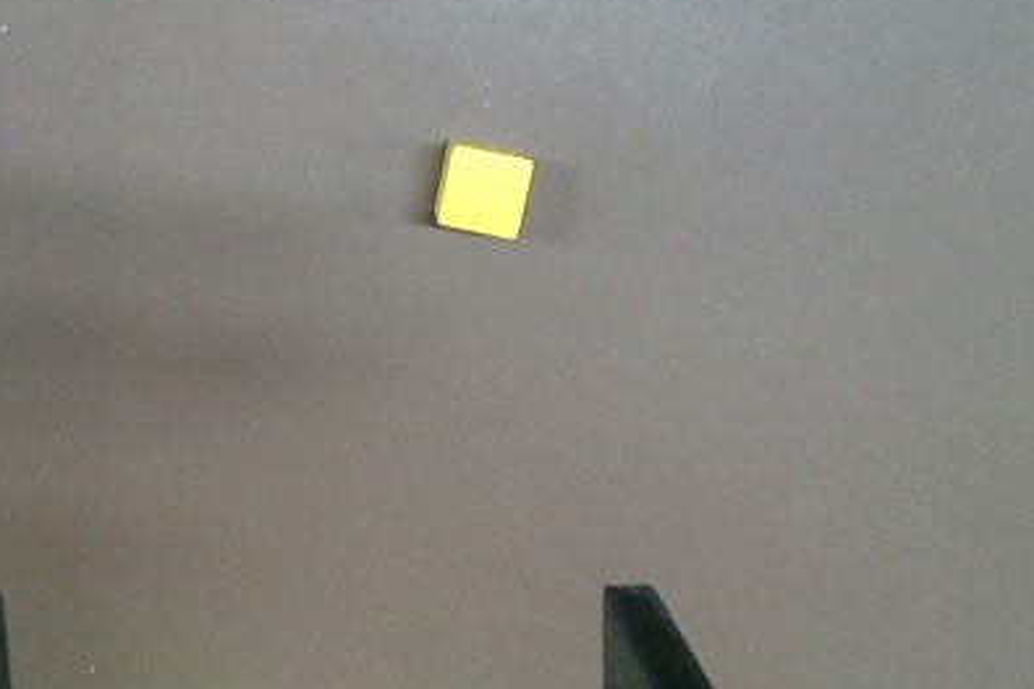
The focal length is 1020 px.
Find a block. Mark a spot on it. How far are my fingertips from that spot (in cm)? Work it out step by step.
Where the fingertips would meet: pixel (306, 606), depth: about 16.4 cm
Block: pixel (485, 195), depth: about 61.8 cm
Forward = object depth - fingertip depth = 61.8 - 16.4 = 45.4 cm
Right of the fingertips: about 7.9 cm
Down from the fingertips: about -8.5 cm
Total distance = sqrt(forward^2 + right^2 + down^2) = sqrt(45.4^2 + 7.9^2 + (-8.5)^2) = 46.9 cm
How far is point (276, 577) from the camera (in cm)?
71.5
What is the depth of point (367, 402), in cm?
69.1
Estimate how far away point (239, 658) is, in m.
0.727
